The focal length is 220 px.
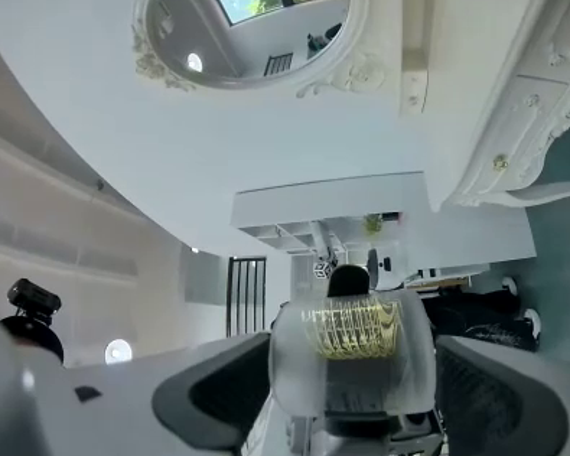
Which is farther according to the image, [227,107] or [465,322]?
[465,322]

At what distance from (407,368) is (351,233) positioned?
5.648ft

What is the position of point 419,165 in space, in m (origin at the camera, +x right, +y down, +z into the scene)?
(0.748, -0.368, 1.055)

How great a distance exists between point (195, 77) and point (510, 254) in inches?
66.32

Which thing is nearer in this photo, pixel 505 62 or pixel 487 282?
pixel 505 62

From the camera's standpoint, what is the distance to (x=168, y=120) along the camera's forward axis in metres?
0.889

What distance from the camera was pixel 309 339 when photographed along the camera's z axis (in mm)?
98

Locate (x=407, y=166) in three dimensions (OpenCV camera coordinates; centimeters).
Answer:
(68.6, -36.0, 108.4)

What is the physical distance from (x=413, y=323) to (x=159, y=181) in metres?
1.680

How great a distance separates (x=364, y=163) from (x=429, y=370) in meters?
1.179

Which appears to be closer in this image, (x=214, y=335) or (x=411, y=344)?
(x=411, y=344)

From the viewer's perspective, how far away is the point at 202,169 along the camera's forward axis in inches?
50.76

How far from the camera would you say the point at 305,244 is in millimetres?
1957

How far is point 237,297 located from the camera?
4.148m

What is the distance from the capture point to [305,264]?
3701 millimetres

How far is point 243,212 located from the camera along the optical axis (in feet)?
5.047

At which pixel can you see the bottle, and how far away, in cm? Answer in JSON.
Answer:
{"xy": [349, 367], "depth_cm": 9.0}

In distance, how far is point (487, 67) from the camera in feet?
0.620
